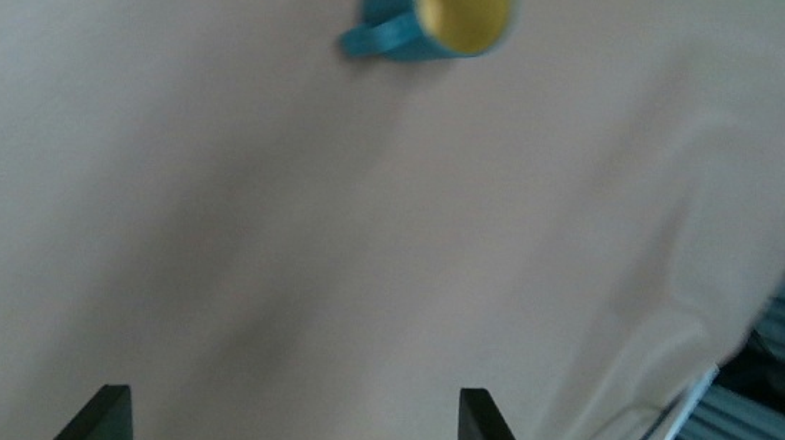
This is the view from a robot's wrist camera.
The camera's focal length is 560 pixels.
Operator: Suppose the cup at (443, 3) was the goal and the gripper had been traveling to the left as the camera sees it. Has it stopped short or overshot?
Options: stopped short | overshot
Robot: overshot
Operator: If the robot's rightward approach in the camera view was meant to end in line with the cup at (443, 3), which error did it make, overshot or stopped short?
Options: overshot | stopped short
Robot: stopped short
